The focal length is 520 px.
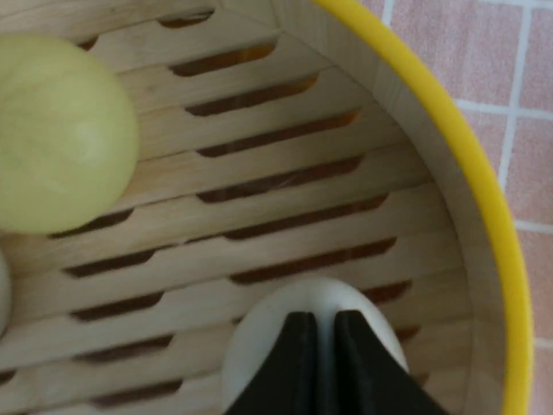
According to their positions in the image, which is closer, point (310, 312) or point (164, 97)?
point (310, 312)

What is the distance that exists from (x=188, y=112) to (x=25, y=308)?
0.080m

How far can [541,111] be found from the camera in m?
0.179

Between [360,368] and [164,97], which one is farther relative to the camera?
[164,97]

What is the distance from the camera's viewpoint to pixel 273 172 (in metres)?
0.163

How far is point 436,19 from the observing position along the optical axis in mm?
190

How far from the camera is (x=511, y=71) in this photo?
0.184 m

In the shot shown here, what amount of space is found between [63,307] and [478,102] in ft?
0.509

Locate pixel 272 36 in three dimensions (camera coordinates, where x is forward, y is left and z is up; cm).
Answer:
(16.6, 0.1, 5.4)

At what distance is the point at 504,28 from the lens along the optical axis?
18.6cm

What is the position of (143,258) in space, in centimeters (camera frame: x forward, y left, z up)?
(16.6, 4.2, -1.6)

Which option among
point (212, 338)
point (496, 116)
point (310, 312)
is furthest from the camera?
point (496, 116)

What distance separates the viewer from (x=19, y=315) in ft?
0.547

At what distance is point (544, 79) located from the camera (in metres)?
0.182

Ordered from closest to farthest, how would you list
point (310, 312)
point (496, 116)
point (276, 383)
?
1. point (276, 383)
2. point (310, 312)
3. point (496, 116)

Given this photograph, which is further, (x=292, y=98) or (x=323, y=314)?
(x=292, y=98)

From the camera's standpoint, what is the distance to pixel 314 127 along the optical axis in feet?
0.537

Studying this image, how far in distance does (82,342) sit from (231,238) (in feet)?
0.182

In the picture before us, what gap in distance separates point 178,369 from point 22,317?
5.2 cm

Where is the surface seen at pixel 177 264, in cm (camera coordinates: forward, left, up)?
(16.5, 3.1, -1.8)

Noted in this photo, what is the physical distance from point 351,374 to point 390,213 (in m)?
0.077

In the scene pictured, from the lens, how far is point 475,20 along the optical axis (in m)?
0.188

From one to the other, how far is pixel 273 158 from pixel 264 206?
15 mm
